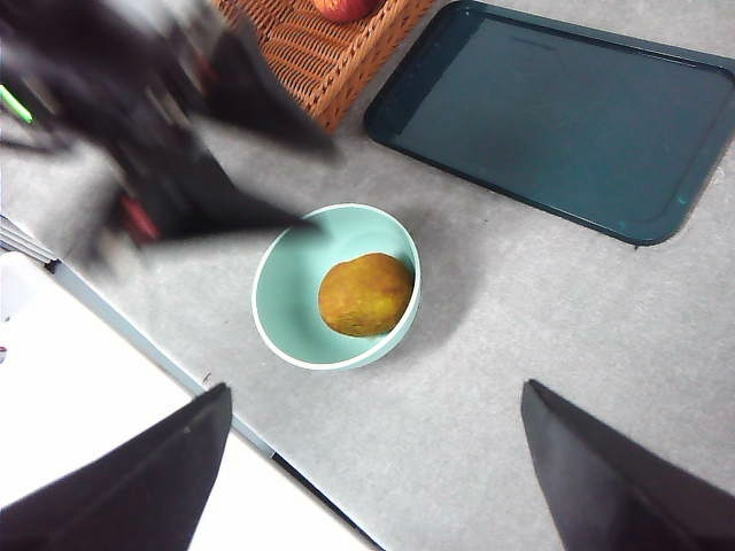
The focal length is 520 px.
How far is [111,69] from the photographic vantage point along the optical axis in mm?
190

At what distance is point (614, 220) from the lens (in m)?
0.358

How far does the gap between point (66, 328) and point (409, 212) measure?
32.8cm

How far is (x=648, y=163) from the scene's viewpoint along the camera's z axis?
0.368 meters

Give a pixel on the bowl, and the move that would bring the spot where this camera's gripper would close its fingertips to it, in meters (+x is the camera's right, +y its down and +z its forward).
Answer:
(281, 301), offset (-0.071, -0.009, 0.260)

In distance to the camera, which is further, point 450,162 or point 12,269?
point 12,269

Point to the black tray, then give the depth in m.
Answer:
(551, 115), 0.407 m

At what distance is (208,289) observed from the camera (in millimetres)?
444

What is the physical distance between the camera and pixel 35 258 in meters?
0.528

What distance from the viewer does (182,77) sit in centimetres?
21.3

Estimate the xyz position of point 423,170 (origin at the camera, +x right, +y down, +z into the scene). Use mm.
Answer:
(38, -86, 427)

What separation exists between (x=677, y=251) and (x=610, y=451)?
0.994 ft

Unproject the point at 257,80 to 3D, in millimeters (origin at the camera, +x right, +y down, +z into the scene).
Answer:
(-55, -89, 239)

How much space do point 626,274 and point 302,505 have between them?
0.870ft

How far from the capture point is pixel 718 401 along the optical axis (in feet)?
0.988

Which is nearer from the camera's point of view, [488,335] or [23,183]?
[488,335]

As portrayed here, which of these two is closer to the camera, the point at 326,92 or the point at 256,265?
the point at 326,92

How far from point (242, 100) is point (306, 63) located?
291 millimetres

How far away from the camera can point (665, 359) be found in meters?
0.318

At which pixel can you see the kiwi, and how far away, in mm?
[365, 294], 343 mm
